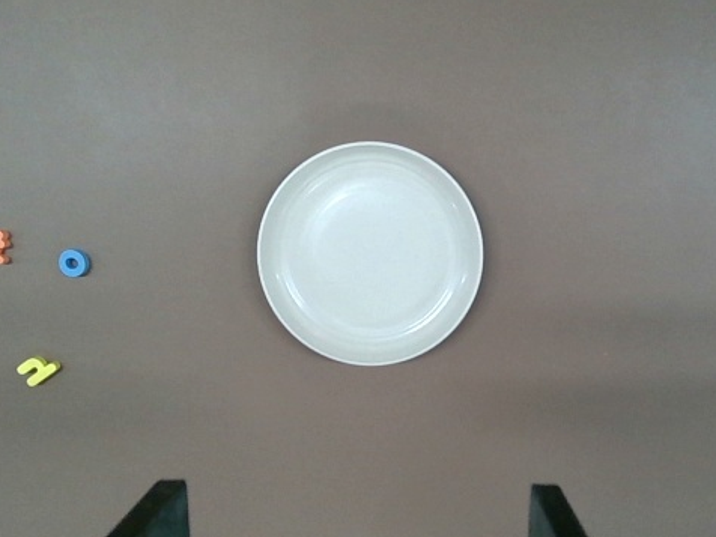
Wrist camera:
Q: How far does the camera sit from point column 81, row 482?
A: 59.2 centimetres
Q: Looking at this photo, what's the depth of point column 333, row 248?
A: 53.5 centimetres
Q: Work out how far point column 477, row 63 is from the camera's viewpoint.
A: 50.7 centimetres
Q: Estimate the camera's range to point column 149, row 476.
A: 58.6 centimetres
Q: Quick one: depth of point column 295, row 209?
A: 52.7 centimetres
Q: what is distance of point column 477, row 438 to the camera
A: 55.1 centimetres
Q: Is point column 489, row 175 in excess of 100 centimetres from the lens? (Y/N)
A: N
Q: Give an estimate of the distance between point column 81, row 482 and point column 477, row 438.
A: 39.5 centimetres
